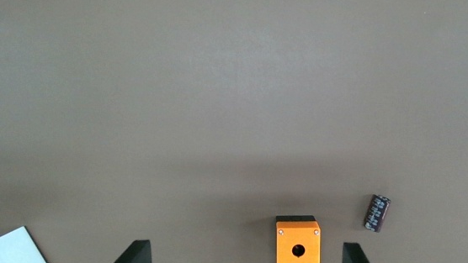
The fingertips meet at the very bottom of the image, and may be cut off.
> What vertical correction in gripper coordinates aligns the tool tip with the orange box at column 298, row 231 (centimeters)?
It's 14.6cm down.
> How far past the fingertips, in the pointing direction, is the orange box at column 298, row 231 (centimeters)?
Something like 35.8cm.
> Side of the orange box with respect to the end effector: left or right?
From what I can see, right.
